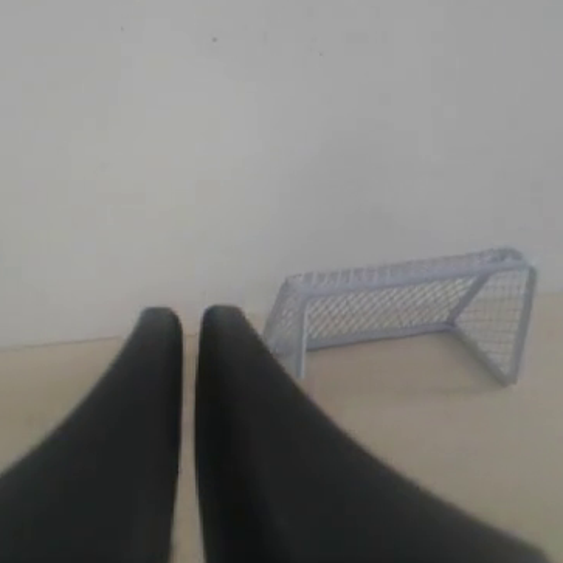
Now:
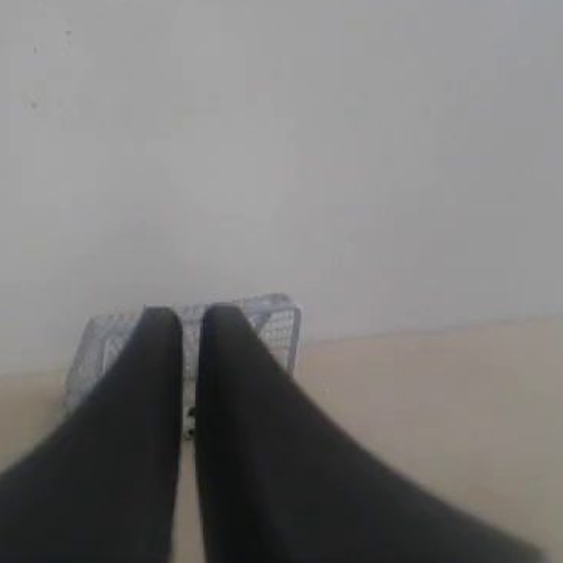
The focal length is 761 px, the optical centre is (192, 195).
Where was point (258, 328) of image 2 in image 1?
[476, 287]
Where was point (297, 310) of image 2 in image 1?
[530, 268]
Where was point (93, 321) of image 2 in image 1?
[289, 282]
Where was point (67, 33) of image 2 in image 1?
out of view
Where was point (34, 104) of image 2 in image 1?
[216, 38]
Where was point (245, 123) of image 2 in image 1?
[463, 42]
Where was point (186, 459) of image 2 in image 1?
on the gripper
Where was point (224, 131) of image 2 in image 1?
[436, 54]
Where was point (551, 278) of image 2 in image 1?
out of view
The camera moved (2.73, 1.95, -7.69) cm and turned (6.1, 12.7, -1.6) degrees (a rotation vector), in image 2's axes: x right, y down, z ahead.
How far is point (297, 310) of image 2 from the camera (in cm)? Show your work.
Same point in image 1: (530, 268)
Lens distortion: small
With the camera's turn undone = (530, 268) rotated by (-6.1, -12.7, 1.6) degrees = (344, 350)
Parallax in x = 344 - 297 = 47 px
Pixels from centre = 344 - 192 = 152 px
Depth = (focal length * move right - pixels from centre * move ahead) / parallax = (761 * 2.73 - 152 * (-7.69)) / 47 = (2077.53 - (-1168.88)) / 47 = 3246.41 / 47 = 69.1 cm
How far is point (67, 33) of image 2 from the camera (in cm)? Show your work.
Same point in image 1: out of view, so can't triangulate
Estimated depth ~ 66.0 cm
